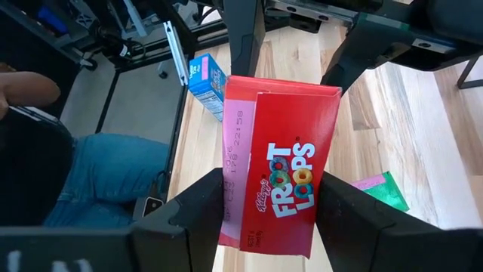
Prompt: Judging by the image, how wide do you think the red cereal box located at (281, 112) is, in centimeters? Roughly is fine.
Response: About 4 centimeters across.

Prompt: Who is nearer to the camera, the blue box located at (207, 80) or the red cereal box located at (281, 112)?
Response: The red cereal box is closer to the camera.

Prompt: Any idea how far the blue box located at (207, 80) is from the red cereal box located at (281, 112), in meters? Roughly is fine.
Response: Best guess: 0.36 meters.

